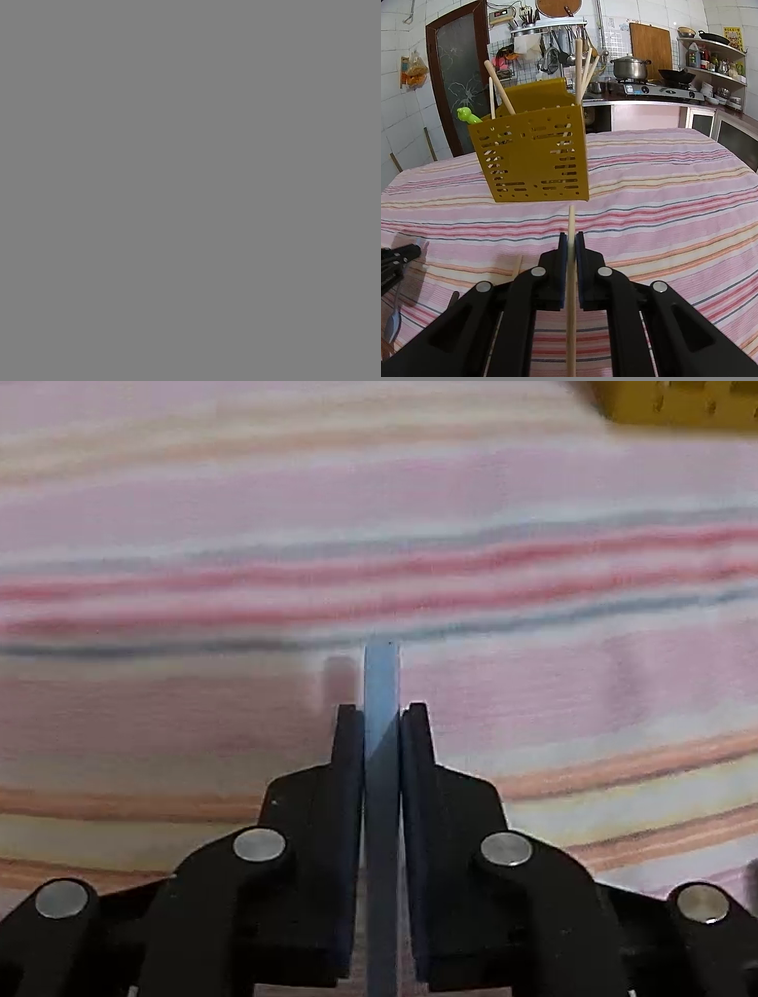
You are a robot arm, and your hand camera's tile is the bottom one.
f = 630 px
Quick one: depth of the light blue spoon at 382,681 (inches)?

5.1

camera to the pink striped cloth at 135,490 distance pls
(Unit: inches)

7.5

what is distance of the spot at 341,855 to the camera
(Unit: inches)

3.2

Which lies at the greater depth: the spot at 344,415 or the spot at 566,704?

spot at 344,415

